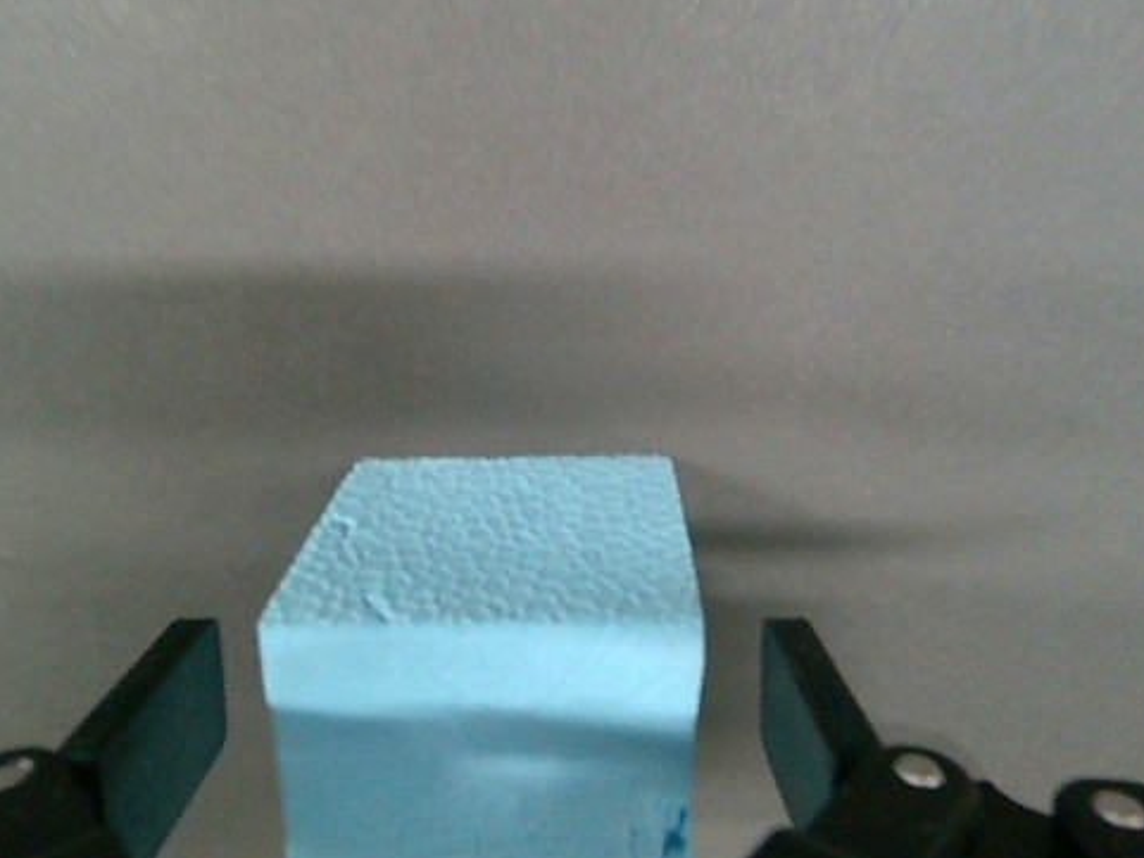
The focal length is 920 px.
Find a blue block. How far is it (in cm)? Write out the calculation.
Location: (484, 621)
Edges: (265, 674), (700, 674)
Span in pixels = 700 - 265 = 435 px
Physical span: about 5.6 cm
Distance from the camera = focal length * physical span / span in pixels = 920 * 5.6 / 435 = 11.8 cm
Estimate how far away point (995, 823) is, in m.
0.10
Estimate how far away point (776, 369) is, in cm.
17.0
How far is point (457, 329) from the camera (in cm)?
17.1
